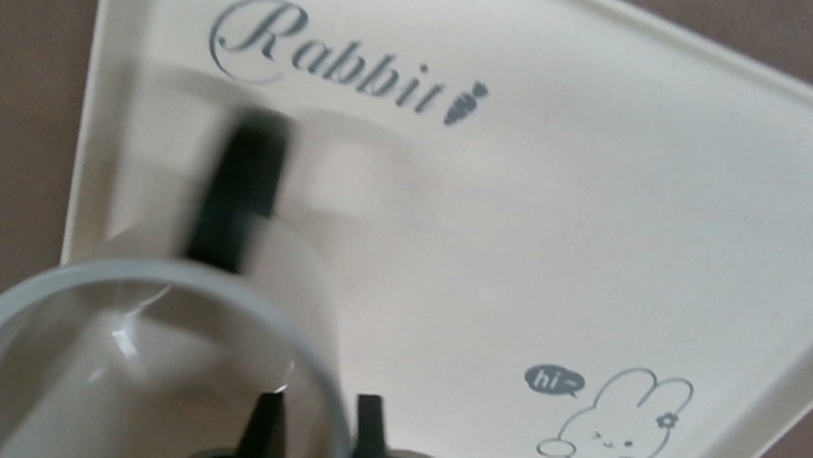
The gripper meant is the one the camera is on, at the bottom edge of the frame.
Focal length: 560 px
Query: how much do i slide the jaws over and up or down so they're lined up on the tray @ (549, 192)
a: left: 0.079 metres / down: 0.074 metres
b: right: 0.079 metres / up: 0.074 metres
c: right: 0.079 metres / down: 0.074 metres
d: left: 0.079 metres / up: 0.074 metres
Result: b
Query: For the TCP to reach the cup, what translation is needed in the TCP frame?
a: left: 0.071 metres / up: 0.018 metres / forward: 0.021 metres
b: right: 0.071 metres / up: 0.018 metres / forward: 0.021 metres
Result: a
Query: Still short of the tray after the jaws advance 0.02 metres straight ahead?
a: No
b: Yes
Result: b
